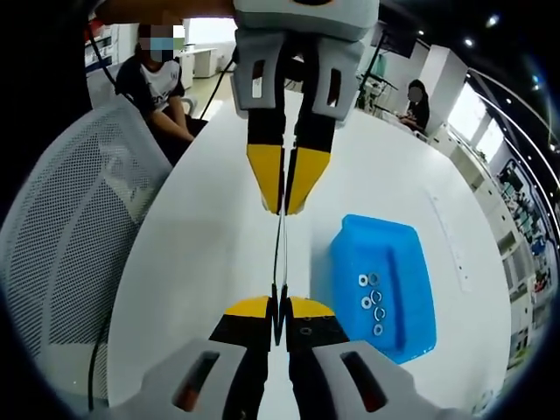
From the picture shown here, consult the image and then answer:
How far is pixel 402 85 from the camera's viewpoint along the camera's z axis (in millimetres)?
2737

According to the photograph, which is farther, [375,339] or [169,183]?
[169,183]

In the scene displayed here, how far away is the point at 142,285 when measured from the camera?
0.150 metres

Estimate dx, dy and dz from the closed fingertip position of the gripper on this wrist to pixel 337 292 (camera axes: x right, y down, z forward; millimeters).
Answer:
(56, 26, 59)

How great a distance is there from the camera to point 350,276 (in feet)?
0.532

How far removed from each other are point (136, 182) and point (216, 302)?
0.209 m

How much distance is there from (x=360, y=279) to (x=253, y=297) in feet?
0.430

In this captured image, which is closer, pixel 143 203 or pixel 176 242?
pixel 176 242

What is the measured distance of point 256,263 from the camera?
19.9 centimetres

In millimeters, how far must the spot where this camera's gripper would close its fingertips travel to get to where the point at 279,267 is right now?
77

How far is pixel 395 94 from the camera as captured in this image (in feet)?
9.690

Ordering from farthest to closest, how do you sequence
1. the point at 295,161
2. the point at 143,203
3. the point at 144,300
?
the point at 143,203
the point at 144,300
the point at 295,161

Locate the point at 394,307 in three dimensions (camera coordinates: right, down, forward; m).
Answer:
(0.147, 0.124, 0.187)

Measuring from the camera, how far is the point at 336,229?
25.0 cm

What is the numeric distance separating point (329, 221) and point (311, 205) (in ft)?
0.117

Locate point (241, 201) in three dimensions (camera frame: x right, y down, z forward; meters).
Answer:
(-0.056, -0.016, 0.247)

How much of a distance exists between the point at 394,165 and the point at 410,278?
0.331 meters

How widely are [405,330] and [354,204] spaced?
212 mm

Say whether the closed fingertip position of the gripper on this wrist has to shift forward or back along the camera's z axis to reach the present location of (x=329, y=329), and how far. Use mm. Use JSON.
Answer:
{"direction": "back", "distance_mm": 58}

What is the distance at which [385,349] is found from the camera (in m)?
0.151

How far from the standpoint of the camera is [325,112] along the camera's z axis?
0.313 feet

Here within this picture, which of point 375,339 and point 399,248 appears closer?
point 375,339

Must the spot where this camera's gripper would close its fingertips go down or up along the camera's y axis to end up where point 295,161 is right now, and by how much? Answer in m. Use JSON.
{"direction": "up", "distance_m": 0.093}

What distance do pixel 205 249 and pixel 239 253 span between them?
0.131 feet

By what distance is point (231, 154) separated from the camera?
305 millimetres

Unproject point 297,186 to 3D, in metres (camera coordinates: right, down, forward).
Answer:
(0.010, -0.016, 0.114)

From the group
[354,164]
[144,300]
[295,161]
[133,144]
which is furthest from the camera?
[354,164]
